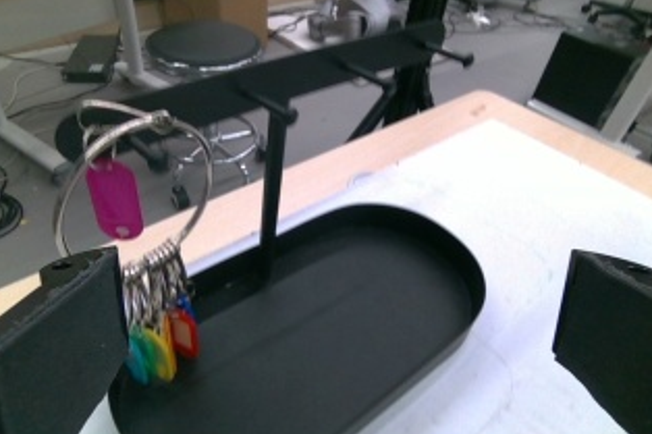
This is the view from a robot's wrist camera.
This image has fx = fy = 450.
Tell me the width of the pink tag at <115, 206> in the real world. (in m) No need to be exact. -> 0.02 m.
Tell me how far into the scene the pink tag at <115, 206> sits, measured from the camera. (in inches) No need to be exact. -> 8 in.
